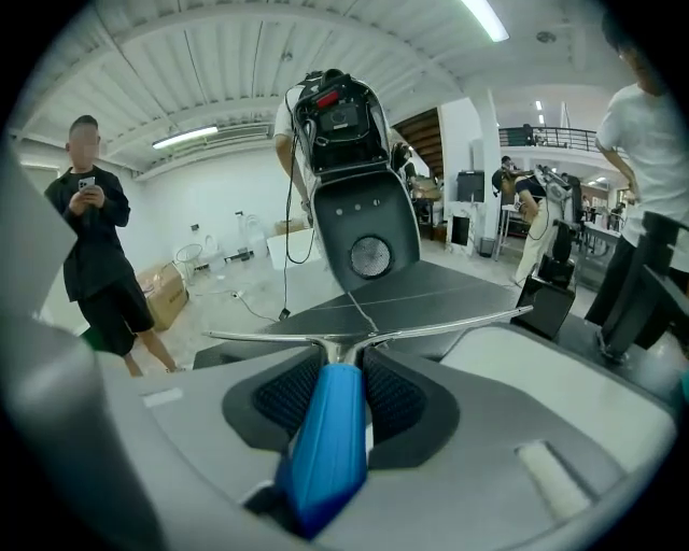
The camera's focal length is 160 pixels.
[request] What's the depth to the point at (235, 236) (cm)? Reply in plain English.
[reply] Relative to the camera, the point at (235, 236) sits at a depth of 354.1 centimetres.
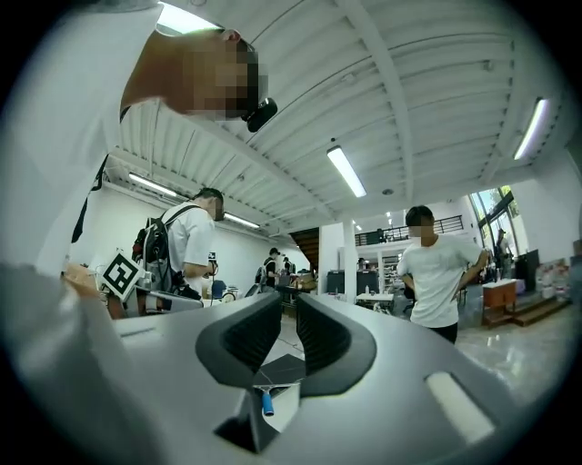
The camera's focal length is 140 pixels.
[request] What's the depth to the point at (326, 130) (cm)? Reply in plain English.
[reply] Relative to the camera, the point at (326, 130) sits at a depth of 150.8 centimetres.
